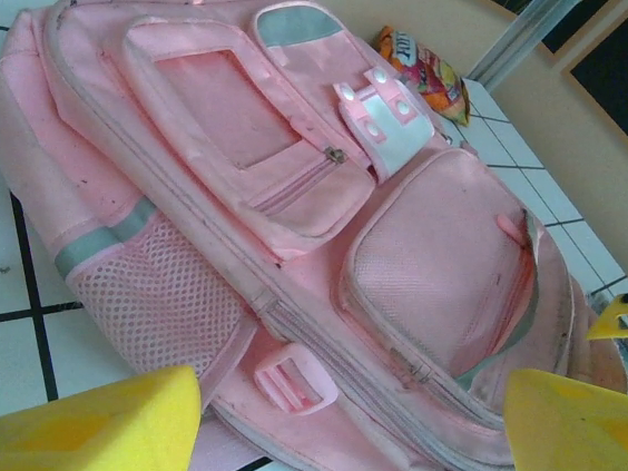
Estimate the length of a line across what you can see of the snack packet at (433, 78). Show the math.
Actual size ≈ 17.2 cm
Edges: (384, 27), (469, 116)
Size in the image = √((469 - 384)² + (116 - 27)²) = 123 px
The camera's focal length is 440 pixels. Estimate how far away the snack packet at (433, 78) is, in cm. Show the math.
Depth = focal length × actual size / size in the image = 440 × 17.2 / 123 = 61.5 cm
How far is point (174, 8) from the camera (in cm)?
27.5
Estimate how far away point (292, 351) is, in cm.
19.5
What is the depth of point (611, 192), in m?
0.69
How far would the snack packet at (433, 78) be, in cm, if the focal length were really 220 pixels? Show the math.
Depth = focal length × actual size / size in the image = 220 × 17.2 / 123 = 30.8 cm
